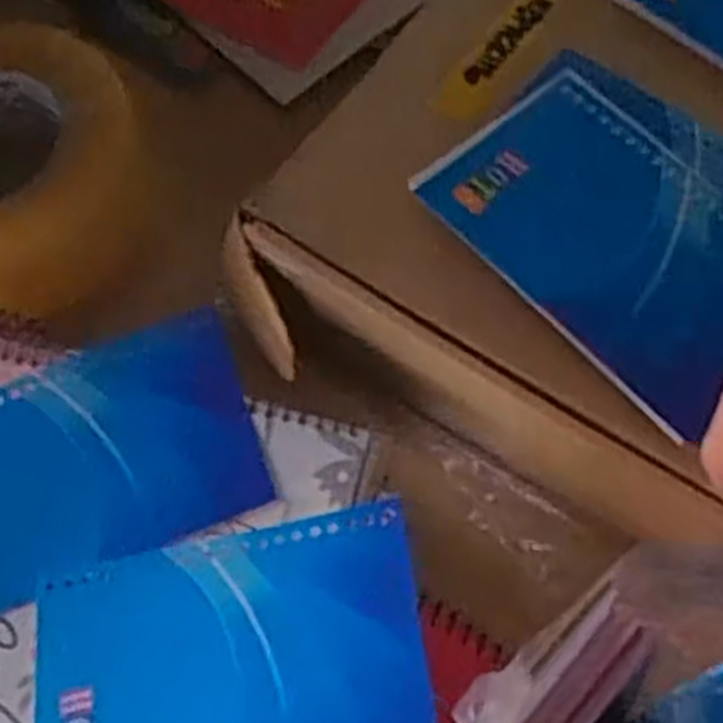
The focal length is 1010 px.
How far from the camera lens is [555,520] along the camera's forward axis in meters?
0.39

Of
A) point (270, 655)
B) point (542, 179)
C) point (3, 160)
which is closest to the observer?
point (270, 655)

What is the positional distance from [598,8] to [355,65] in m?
0.12

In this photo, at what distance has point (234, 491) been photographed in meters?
0.36

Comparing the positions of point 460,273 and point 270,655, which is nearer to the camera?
point 270,655

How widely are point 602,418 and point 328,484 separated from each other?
96mm

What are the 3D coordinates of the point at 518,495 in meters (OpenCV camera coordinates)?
(0.061, 0.052, 0.399)

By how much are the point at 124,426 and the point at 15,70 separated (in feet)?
0.61

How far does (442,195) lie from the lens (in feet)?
1.19

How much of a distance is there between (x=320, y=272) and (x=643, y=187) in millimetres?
120

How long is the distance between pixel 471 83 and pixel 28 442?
0.22 m

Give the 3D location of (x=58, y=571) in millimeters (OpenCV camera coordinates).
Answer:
(-106, 74, 357)

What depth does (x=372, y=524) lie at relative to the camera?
34.3 centimetres

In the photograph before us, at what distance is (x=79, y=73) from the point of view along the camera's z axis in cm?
45.5

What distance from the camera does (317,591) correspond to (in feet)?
1.10

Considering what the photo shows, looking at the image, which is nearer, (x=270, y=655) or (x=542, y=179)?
(x=270, y=655)

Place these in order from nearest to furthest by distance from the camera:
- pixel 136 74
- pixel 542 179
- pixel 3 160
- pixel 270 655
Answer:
pixel 270 655, pixel 542 179, pixel 3 160, pixel 136 74

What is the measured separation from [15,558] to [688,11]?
33.5 centimetres

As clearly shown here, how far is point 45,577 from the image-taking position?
357 millimetres

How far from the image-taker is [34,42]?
17.86 inches

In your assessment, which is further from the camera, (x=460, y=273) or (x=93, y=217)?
(x=93, y=217)

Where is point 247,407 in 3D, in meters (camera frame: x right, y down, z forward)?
(-0.041, 0.017, 0.368)

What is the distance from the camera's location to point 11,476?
0.37 metres
